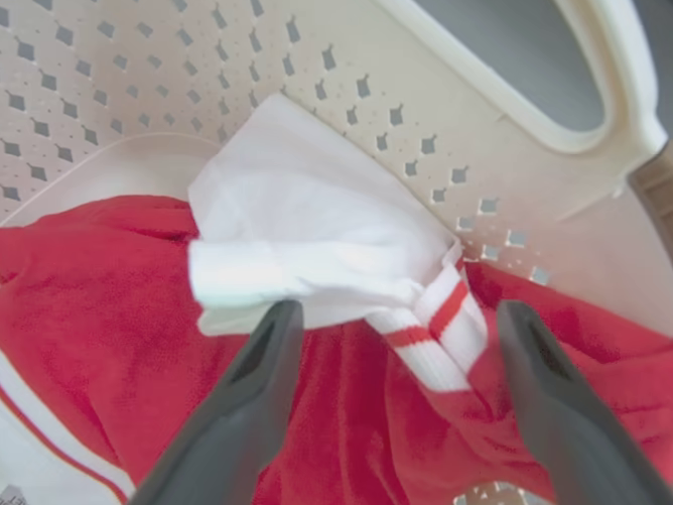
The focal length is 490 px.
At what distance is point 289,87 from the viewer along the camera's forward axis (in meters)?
0.173

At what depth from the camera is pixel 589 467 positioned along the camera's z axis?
6.2 centimetres

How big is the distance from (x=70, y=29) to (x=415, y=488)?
0.197 meters

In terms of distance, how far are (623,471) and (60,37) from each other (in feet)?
0.712

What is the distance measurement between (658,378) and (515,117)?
0.234 ft

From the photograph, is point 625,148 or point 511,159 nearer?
point 625,148

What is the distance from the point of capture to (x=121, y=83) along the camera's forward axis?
0.706 ft

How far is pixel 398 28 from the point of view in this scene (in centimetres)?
12.7

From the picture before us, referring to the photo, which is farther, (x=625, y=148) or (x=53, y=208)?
(x=53, y=208)

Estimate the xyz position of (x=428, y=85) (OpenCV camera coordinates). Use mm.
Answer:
(25, -46, 133)

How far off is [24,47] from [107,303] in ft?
0.312

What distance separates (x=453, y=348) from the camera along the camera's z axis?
0.119 meters

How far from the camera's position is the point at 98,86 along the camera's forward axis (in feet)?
0.711

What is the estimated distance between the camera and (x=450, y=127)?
0.138m

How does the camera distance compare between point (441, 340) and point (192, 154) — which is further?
point (192, 154)

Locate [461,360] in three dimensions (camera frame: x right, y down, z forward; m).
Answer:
(0.032, 0.027, 0.118)

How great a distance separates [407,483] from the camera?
0.147 metres

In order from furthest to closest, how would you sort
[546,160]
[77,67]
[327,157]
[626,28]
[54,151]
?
[54,151]
[77,67]
[327,157]
[546,160]
[626,28]

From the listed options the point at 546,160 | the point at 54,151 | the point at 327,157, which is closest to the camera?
the point at 546,160

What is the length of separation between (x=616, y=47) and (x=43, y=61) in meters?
0.198

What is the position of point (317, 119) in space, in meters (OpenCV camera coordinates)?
(-0.006, -0.046, 0.174)

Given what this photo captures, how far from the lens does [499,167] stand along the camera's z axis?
5.26 inches

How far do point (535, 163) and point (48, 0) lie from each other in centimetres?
16.6
